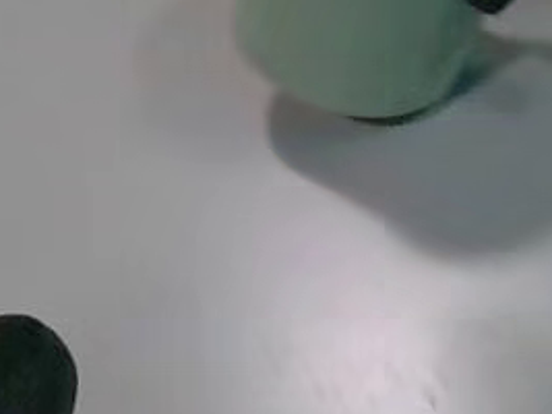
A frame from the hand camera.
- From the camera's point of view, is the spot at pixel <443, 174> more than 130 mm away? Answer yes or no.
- yes
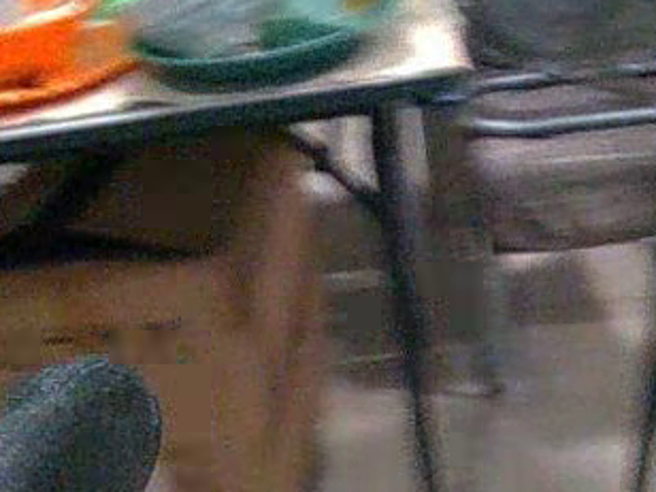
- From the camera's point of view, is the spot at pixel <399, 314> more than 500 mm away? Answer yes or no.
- yes
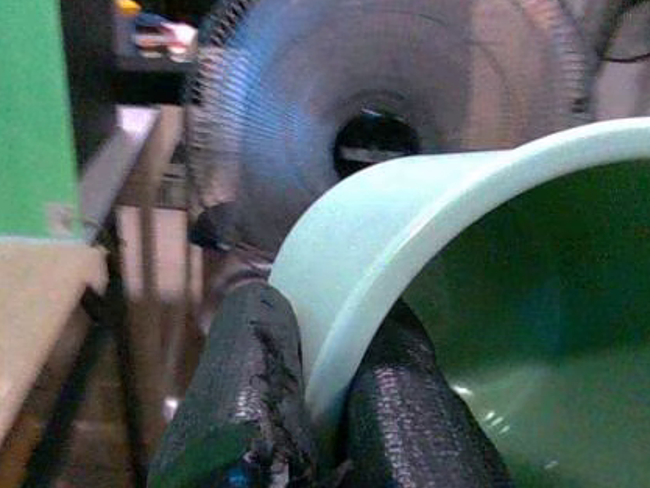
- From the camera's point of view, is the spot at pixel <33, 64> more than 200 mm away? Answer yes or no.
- yes
